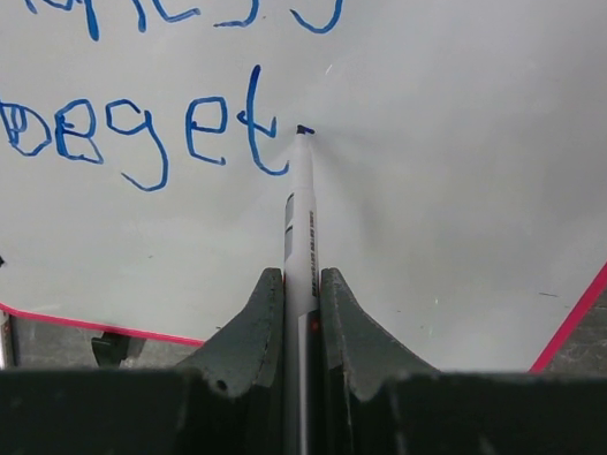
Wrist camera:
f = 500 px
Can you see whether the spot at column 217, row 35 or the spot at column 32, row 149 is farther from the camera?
the spot at column 32, row 149
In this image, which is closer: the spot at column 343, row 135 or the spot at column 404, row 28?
the spot at column 404, row 28
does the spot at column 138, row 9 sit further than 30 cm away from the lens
no
